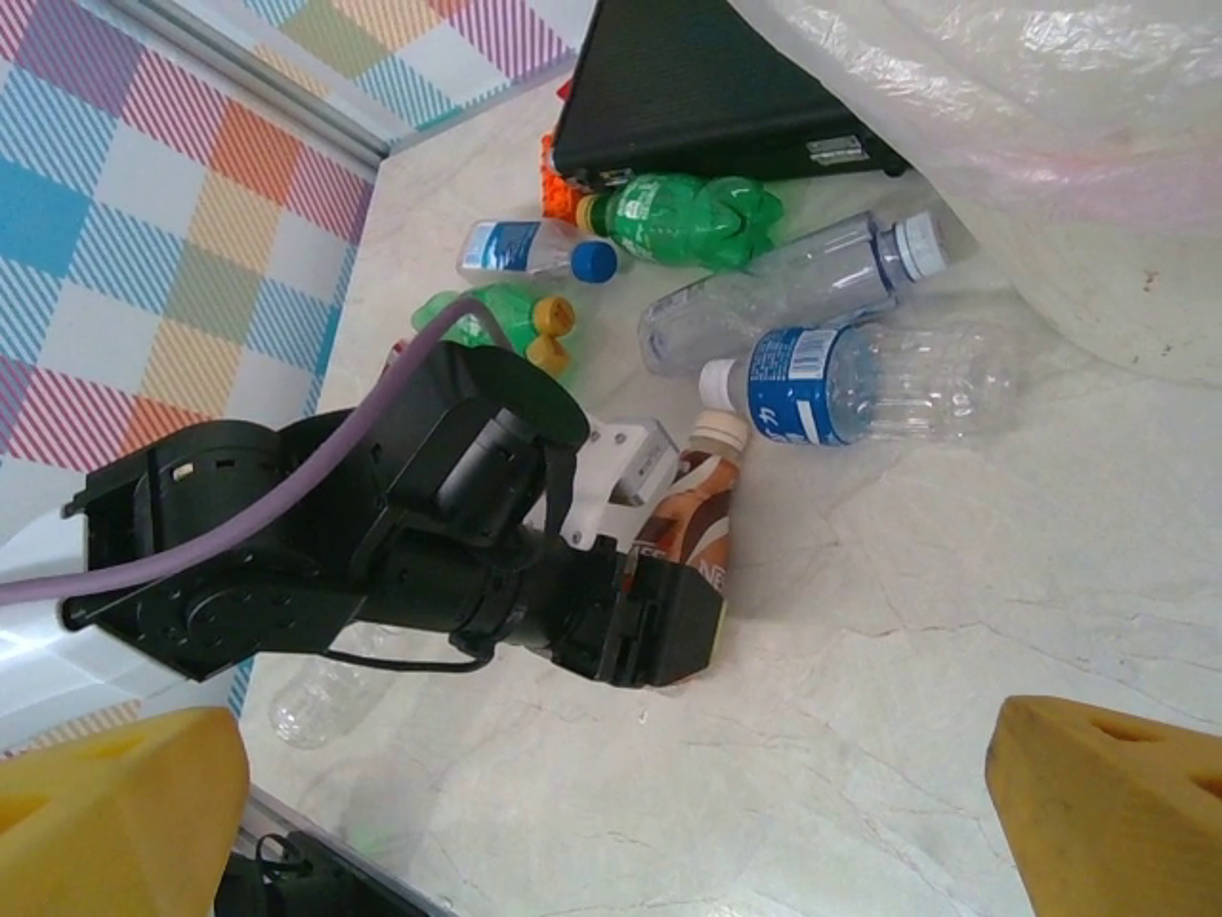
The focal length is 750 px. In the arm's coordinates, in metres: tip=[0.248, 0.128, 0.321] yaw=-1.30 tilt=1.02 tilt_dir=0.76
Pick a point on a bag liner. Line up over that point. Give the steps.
Bag liner: at (1032, 115)
Going straight down, the gripper lands at: (1056, 756)
Gap right in the picture ≈ 0.060 m (as if seen from straight overhead; perspective puts the point's pixel left of the landing spot)
Gap up in the picture ≈ 0.125 m
Picture right, in the arm's axes = (cos(yaw), sin(yaw)) = (cos(-1.30), sin(-1.30)) = (0.267, -0.964)
Picture up, in the arm's axes = (-sin(yaw), cos(yaw)) = (0.964, 0.267)
Move = gap right × picture right + gap up × picture up = 0.060 × (0.267, -0.964) + 0.125 × (0.964, 0.267) = (0.137, -0.024) m
Target = tip + move = (0.248, 0.128) + (0.137, -0.024) = (0.385, 0.104) m
Length of the move = √(0.137² + (-0.024)²) = 0.139 m
Lined up before moving (within 0.02 m)? 0.139 ≥ 0.02, so no
